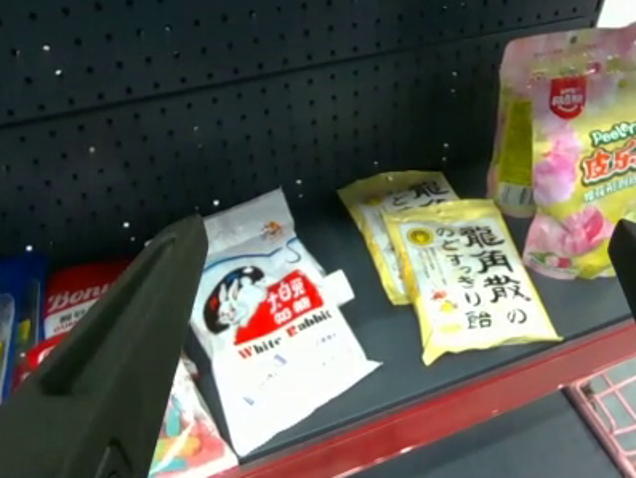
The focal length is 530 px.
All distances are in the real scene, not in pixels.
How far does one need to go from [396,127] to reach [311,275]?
226mm

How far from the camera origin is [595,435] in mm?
782

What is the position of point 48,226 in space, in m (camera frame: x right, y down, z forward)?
(-0.267, -0.011, 0.558)

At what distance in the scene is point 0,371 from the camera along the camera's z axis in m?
0.465

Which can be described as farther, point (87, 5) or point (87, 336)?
point (87, 5)

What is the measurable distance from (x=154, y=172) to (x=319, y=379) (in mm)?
273

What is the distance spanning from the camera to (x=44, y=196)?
0.538 meters

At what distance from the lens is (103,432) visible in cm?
8.0

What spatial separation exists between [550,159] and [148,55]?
0.369 meters

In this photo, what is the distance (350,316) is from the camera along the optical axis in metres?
0.505

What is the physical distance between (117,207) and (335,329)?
0.268 m

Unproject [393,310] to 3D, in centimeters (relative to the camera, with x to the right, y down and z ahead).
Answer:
(7.5, 7.0, 50.7)

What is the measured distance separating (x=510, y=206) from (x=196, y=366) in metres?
0.376

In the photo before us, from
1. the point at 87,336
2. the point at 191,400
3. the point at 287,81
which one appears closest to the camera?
the point at 87,336

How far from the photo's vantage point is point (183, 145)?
54.9cm

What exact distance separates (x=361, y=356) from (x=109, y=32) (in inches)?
13.78

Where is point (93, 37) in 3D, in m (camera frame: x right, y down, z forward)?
(-0.185, -0.168, 0.468)

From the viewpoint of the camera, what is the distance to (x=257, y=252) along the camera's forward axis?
51.4 cm

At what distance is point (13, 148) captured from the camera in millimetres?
503

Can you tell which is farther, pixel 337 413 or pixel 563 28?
pixel 563 28

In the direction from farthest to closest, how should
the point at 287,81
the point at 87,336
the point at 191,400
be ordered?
the point at 287,81 → the point at 191,400 → the point at 87,336

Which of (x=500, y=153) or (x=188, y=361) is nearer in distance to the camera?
(x=188, y=361)

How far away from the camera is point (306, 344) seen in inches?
18.03
